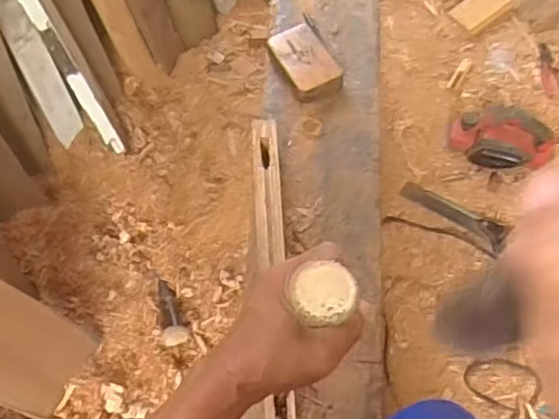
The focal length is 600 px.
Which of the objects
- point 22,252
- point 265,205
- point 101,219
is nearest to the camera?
point 265,205

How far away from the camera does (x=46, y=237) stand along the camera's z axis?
1.175m

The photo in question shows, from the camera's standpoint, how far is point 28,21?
3.774 ft

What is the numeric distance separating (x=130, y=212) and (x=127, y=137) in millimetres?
190

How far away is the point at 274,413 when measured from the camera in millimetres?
653

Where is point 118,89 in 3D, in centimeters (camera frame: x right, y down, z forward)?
(-37.7, -28.1, 140.6)

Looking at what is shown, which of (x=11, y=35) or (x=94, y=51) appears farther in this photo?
(x=94, y=51)

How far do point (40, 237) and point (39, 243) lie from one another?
0.040 ft

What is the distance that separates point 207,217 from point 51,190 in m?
0.339

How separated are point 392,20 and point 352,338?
58.67 inches

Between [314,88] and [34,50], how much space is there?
622 mm

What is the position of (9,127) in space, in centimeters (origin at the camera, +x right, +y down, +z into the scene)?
(-54.1, -16.4, 119.6)

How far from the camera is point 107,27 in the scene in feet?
4.541

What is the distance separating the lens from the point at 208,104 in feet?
4.854

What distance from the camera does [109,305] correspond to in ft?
3.758

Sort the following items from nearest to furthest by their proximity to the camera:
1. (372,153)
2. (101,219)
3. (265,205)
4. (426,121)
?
(265,205)
(372,153)
(101,219)
(426,121)

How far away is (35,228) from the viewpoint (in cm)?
116.3

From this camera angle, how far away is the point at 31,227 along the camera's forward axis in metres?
1.157

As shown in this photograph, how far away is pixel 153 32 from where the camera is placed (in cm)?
148.3

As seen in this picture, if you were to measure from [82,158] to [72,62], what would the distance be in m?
0.218

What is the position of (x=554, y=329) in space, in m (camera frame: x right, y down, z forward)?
(0.096, 0.042, 0.213)

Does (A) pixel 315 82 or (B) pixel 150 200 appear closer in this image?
(A) pixel 315 82

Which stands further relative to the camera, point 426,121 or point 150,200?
point 426,121
